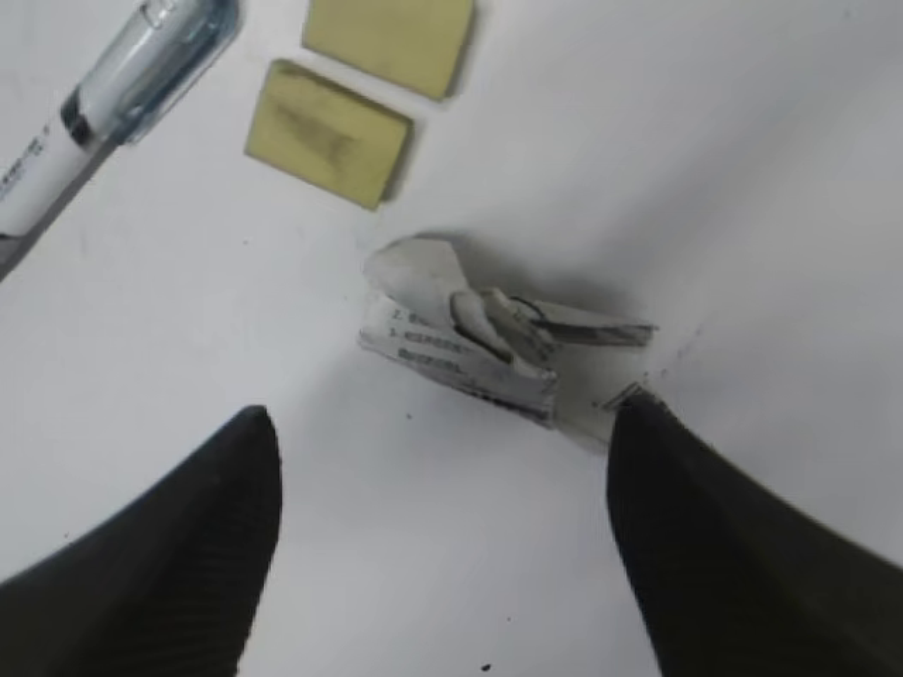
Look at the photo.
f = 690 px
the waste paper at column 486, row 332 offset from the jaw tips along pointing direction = 2.6 centimeters.
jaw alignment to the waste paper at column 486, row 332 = Right 0.8 centimeters, up 1.2 centimeters.
